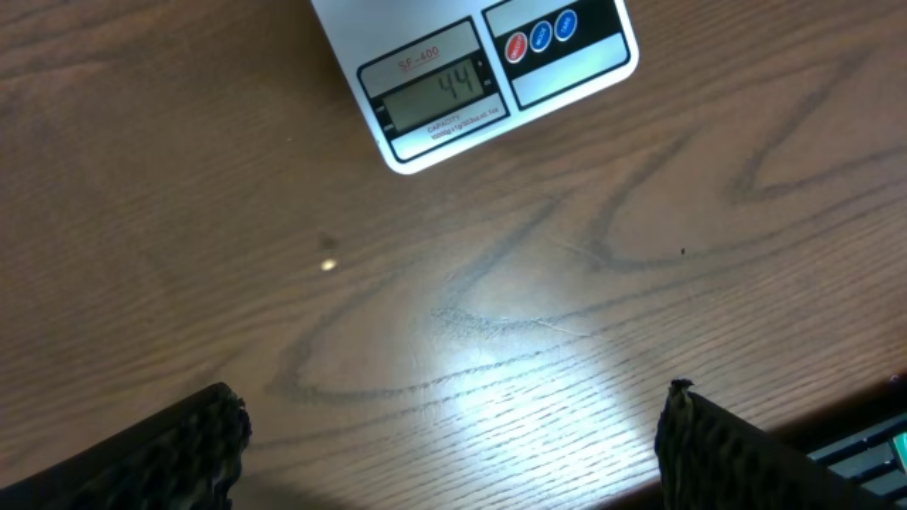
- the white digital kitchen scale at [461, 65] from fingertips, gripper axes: Right: 3 millimeters, then up: 55 millimeters, then forward: 195 millimeters
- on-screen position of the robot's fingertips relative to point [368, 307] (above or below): Below
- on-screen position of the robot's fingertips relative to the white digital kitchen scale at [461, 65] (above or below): Below
